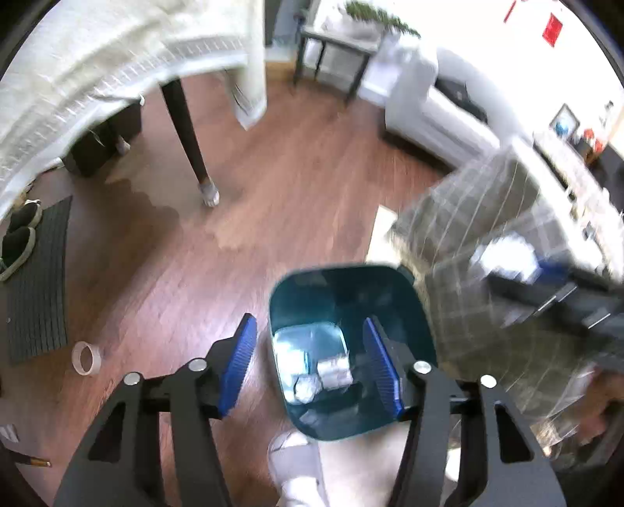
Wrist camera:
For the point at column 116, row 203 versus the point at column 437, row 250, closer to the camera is the point at column 437, row 250.
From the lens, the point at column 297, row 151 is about 88 cm away.
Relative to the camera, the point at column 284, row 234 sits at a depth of 68 cm.
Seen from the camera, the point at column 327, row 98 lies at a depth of 122 cm.
